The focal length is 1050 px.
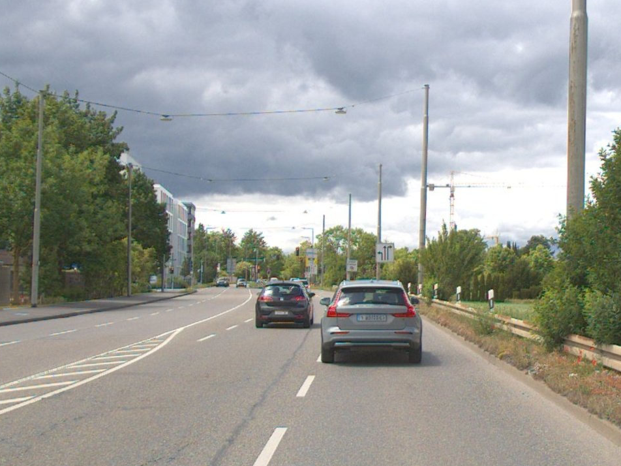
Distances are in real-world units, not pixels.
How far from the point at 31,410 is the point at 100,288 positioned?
65.6 metres

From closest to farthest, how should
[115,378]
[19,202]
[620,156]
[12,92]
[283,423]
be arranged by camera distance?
[283,423] < [620,156] < [115,378] < [19,202] < [12,92]

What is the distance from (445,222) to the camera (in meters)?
43.1

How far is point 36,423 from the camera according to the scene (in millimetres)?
11428

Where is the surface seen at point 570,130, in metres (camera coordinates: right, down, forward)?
(4.32, -1.63, 17.30)

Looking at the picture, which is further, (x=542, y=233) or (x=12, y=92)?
(x=12, y=92)

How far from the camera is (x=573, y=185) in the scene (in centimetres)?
1732

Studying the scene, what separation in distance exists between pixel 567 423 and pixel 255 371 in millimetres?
7489

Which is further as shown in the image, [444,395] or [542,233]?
[542,233]

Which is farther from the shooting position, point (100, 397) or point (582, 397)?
point (100, 397)

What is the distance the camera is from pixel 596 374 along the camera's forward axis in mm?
13695

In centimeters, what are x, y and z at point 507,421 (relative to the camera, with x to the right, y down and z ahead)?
(213, 196, 1126)

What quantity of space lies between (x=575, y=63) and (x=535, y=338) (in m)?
5.17

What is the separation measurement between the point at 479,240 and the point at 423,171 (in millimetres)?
9457

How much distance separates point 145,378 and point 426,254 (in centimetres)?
3068

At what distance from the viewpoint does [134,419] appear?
455 inches

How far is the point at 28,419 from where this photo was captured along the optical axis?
11.7 m

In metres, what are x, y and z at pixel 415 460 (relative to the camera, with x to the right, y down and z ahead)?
(0.91, 1.87, 8.98)

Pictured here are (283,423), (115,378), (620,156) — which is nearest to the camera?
(283,423)

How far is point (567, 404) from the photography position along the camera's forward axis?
1249 cm

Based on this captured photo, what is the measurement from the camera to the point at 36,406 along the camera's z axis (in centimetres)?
1284

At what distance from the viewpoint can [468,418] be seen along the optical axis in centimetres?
1158

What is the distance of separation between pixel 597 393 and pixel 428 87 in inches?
1618
